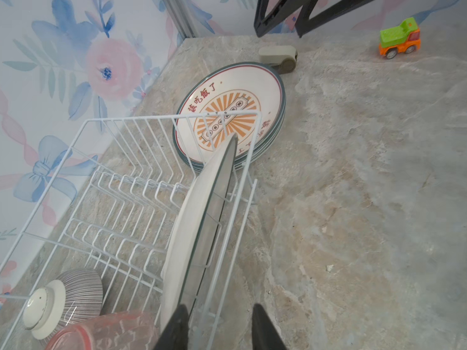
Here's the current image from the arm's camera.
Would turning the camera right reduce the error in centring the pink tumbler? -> no
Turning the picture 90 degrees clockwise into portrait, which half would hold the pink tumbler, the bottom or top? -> top
